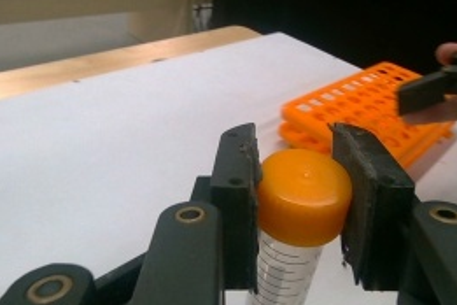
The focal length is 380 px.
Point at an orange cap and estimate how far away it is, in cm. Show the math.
Pixel: (305, 183)
Endpoints: (293, 245), (312, 150)
Apparent size = √((312 − 293)² + (245 − 150)²) = 97 px
Real size ≈ 2.6 cm
Depth = focal length × real size ÷ apparent size = 380 × 2.6 ÷ 97 = 10.2 cm
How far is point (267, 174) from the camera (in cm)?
9.6
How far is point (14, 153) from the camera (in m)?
0.336
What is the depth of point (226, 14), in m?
1.514
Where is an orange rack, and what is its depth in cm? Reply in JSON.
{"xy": [354, 102], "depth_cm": 42.4}
